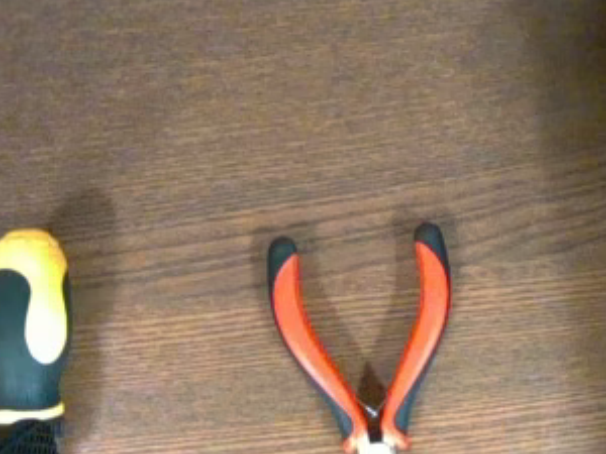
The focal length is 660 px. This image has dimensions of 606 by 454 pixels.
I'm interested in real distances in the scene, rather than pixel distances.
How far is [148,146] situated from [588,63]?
18.6 centimetres

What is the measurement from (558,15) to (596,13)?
1.7 centimetres

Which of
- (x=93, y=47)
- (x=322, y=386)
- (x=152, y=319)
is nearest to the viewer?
(x=322, y=386)

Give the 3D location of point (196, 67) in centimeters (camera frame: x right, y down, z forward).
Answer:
(-4.3, -6.6, 27.7)

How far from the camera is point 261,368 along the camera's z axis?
253mm

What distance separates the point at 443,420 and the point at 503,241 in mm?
73

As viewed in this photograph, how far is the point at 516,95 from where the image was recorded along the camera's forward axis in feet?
0.868

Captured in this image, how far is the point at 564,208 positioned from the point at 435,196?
0.052 m

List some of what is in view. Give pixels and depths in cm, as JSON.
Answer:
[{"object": "yellow-and-black screwdriver handle", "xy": [23, 325], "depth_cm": 23.2}]

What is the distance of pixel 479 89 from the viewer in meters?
0.266

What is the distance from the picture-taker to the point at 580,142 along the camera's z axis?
0.259 metres

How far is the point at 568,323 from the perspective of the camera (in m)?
0.246

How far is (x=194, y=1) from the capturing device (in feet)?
0.929

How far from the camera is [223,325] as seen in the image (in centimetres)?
25.7

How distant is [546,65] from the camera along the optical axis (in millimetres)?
266

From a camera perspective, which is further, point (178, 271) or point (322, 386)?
point (178, 271)

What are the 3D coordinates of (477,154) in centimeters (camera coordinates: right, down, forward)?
(7.2, -2.9, 26.1)
